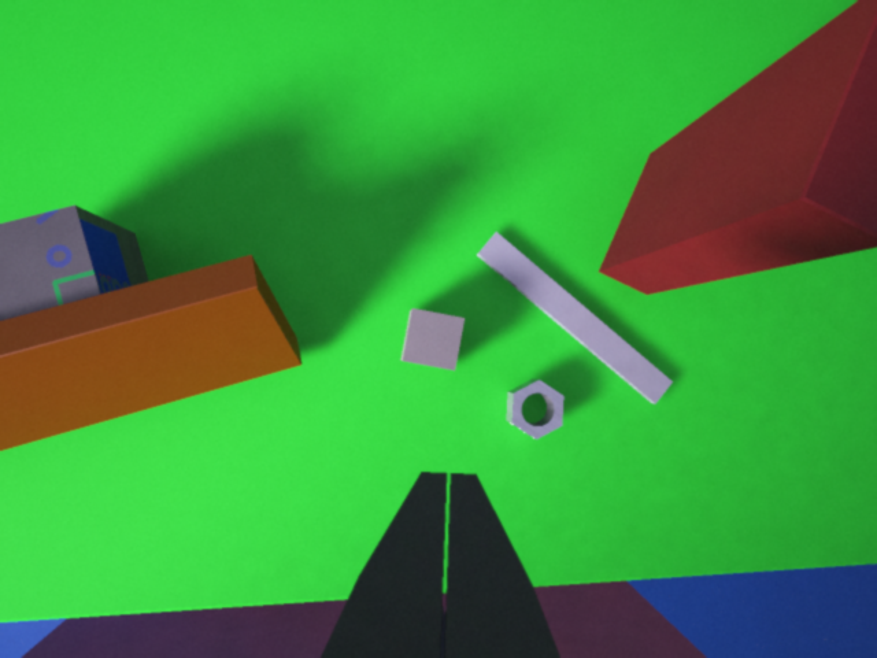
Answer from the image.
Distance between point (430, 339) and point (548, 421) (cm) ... 7.4
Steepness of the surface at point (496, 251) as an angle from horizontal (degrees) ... 0
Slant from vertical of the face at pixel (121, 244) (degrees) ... 0
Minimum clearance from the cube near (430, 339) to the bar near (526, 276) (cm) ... 3.3
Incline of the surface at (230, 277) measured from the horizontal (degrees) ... 28
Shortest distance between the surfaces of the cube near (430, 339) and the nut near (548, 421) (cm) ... 3.3
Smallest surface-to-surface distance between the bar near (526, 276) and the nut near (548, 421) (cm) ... 2.9
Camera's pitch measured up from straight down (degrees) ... 6
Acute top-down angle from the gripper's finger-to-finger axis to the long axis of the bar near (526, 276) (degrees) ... 38
